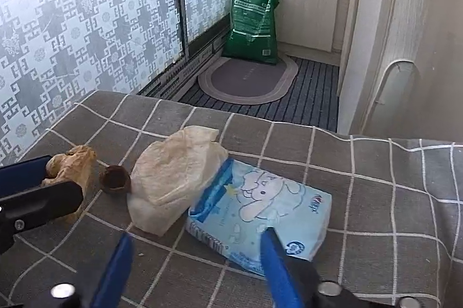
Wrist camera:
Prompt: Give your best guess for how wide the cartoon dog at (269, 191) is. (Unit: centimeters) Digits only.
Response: 3.7

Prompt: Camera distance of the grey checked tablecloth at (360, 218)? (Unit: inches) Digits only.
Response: 6.1

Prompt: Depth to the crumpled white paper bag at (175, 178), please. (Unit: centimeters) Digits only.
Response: 17.2

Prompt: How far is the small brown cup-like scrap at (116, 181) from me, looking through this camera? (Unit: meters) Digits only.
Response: 0.192

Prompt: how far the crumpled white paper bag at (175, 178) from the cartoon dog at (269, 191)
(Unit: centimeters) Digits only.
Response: 5.6

